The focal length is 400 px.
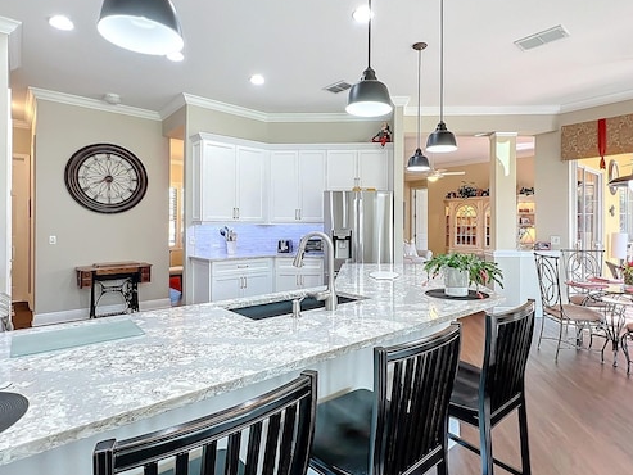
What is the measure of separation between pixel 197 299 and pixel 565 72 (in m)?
5.22

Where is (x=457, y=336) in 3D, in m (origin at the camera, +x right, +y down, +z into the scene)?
(0.50, 0.35, 1.37)

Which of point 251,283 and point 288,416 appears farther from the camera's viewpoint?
point 251,283

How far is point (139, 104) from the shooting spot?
572cm

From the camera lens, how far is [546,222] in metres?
5.49

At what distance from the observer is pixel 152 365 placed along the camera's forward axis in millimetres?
1269

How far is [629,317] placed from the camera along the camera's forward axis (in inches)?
210

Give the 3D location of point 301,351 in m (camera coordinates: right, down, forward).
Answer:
(-0.05, 0.39, 1.39)

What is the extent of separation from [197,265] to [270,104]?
240cm

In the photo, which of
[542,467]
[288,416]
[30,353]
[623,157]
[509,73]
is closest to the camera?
[288,416]

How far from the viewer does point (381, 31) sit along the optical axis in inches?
130

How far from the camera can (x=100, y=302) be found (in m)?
5.80

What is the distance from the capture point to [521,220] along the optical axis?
29.1 feet

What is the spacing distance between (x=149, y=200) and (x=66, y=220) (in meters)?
1.07

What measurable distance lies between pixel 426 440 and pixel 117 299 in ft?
18.2

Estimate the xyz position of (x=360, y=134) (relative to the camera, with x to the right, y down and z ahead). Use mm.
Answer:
(658, -1535, 5818)

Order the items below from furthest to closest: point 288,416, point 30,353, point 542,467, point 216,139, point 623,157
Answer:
point 623,157, point 216,139, point 542,467, point 30,353, point 288,416

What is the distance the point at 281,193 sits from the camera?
5.81 meters

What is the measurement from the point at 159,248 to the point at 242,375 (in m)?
5.57

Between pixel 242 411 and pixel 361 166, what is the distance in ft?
16.4

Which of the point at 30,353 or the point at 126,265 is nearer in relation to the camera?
the point at 30,353

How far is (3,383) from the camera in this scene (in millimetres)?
1152

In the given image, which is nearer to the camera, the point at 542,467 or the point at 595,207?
the point at 542,467
